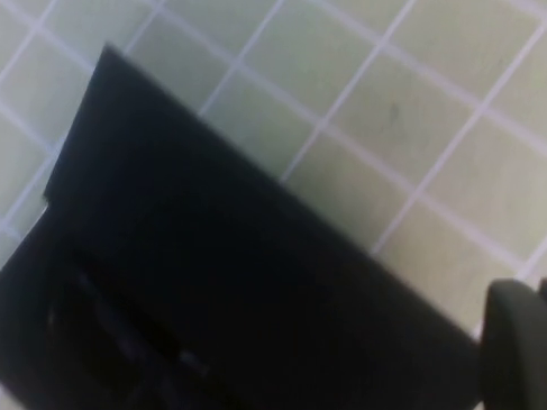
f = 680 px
Which is further off, the case located at (258, 297) or the point at (512, 17)?
Options: the point at (512, 17) | the case located at (258, 297)
Answer:
the point at (512, 17)
Which is further off, the point at (397, 47) or the point at (408, 357)?
Options: the point at (397, 47) | the point at (408, 357)
Answer:
the point at (397, 47)
Which is further off, the point at (337, 15) or the point at (266, 289)?
Options: the point at (266, 289) | the point at (337, 15)
Answer:
the point at (337, 15)
Could you tell me how far apart the point at (512, 17) and the case located at (258, 297) really are?
Options: 151 mm | 588 mm | 298 mm
Answer:
151 mm
From this vantage point, how far off is the point at (362, 353)?
Options: 865 mm | 213 mm | 105 mm | 429 mm
Answer:
213 mm
What's the camera depth reading for the point at (272, 202)?
Options: 124 mm | 226 mm
Answer:
226 mm
Based on this photo, what's the distance between the point at (272, 202) and the point at (408, 357)?
Options: 65 mm | 136 mm | 591 mm | 284 mm
Answer:
65 mm
